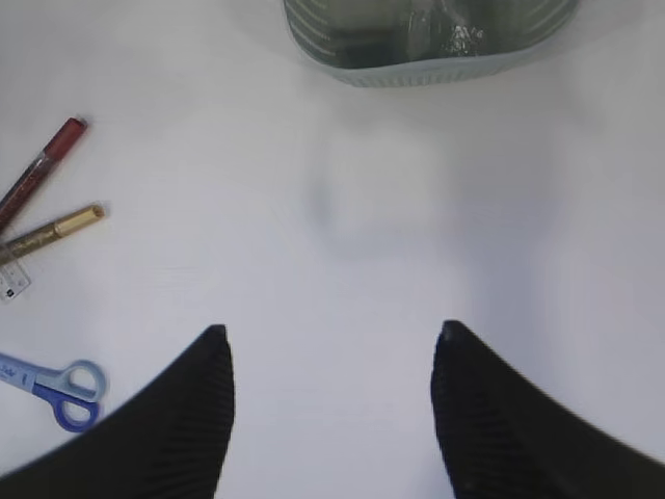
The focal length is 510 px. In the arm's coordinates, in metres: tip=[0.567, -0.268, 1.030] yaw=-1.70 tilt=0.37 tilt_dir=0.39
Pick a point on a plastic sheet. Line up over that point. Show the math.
Plastic sheet: at (442, 31)
Spot straight below the gripper: (387, 231)
Gap right in the image ~ 0.034 m
Gap up in the image ~ 0.127 m
Image right, in the arm's axes = (cos(yaw), sin(yaw)) = (cos(-1.70), sin(-1.70)) = (-0.129, -0.992)
Image up, in the arm's axes = (-sin(yaw), cos(yaw)) = (0.992, -0.129)
Move = gap right * image right + gap up * image up = 0.034 * (-0.129, -0.992) + 0.127 * (0.992, -0.129) = (0.122, -0.050) m
Target = tip + move = (0.567, -0.268) + (0.122, -0.050) = (0.689, -0.318) m
Length of the move = sqrt(0.122**2 + (-0.050)**2) = 0.132 m
Lined up already (within 0.02 m)? 0.132 >= 0.02, so no
